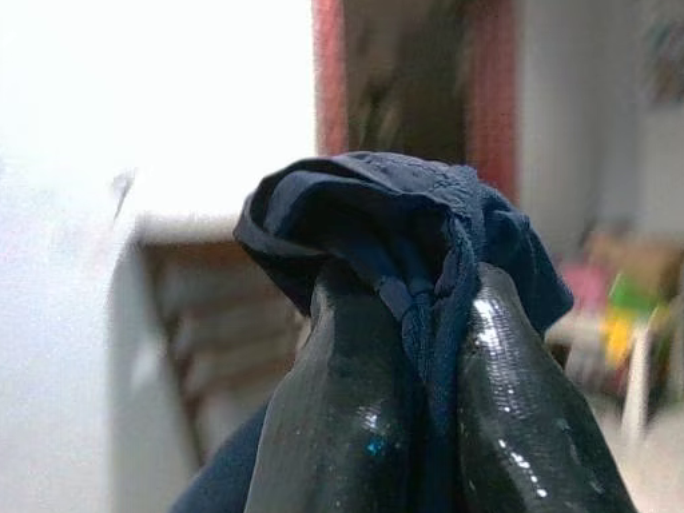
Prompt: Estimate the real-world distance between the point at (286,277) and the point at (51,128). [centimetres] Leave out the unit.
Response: 87.4

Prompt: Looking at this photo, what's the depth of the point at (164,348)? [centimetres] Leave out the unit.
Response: 97.0

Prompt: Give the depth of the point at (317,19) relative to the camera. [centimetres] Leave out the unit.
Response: 111.2

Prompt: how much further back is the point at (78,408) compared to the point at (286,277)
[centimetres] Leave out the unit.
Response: 79.7

